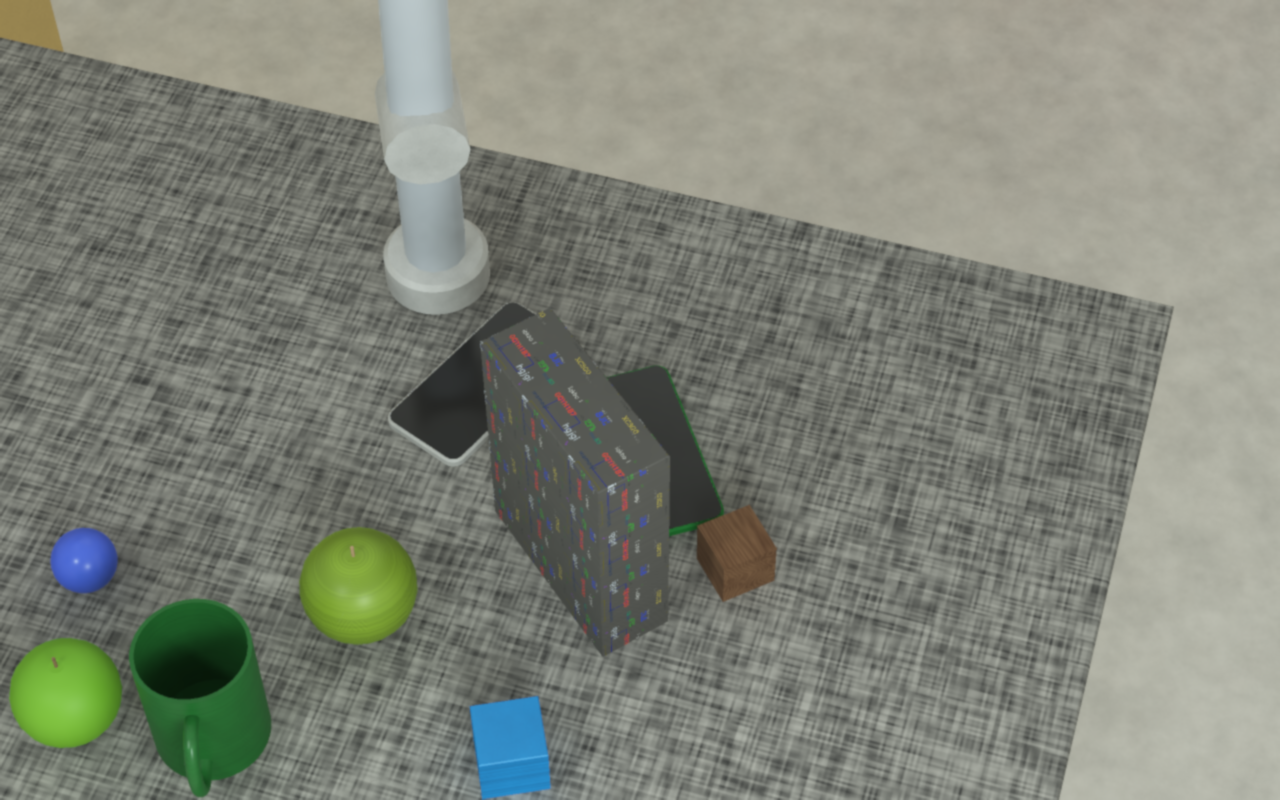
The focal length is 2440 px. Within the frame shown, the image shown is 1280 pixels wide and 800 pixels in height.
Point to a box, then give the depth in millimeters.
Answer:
[578, 480], 1604 millimeters

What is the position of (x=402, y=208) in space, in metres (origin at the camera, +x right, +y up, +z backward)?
(-0.182, 0.147, -1.873)

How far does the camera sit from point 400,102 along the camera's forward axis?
177.0cm

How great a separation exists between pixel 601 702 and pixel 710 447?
0.777ft

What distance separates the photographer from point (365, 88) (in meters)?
3.238

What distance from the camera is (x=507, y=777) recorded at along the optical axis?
1.654 m

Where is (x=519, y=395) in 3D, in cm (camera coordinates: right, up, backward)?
(-8.1, 0.3, -163.4)

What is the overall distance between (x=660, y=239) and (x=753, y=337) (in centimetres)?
12.6

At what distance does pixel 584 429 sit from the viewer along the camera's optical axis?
5.287ft

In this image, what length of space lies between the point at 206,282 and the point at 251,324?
0.059 meters

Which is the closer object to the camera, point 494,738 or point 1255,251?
point 494,738

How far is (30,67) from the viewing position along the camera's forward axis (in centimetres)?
210.4

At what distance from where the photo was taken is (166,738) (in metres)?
1.647

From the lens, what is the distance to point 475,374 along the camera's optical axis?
1.887 m

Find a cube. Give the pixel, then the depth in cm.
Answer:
(736, 553), 174.4 cm

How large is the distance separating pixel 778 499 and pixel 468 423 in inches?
9.57

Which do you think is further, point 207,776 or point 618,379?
point 618,379

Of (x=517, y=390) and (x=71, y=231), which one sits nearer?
(x=517, y=390)

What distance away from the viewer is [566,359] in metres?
1.647
